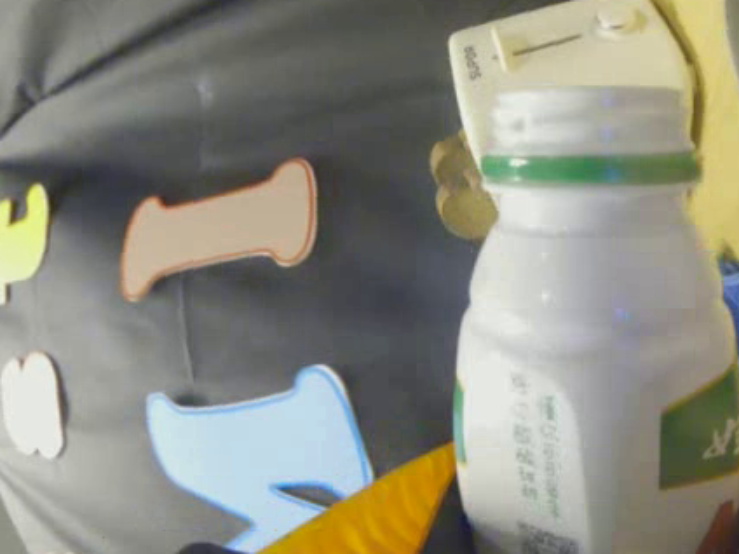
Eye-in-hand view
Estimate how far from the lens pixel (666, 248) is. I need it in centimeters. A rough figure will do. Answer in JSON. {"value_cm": 8}
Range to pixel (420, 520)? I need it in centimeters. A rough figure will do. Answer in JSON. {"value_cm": 11}
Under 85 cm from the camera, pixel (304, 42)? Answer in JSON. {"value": true}
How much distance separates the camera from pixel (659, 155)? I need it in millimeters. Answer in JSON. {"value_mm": 77}
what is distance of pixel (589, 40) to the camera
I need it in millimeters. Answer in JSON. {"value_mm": 311}
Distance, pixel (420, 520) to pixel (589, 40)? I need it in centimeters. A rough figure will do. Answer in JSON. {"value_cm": 33}
